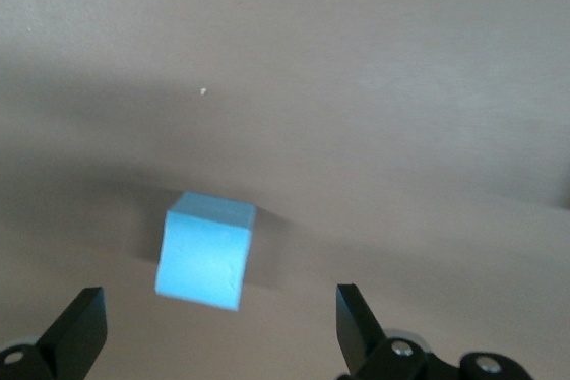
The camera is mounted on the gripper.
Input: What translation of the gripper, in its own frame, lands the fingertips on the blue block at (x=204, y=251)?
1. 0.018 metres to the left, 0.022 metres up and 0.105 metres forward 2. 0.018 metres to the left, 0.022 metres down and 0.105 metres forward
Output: 2. 0.018 metres to the left, 0.022 metres down and 0.105 metres forward
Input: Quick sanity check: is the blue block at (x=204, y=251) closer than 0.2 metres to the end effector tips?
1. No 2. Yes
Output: 2. Yes
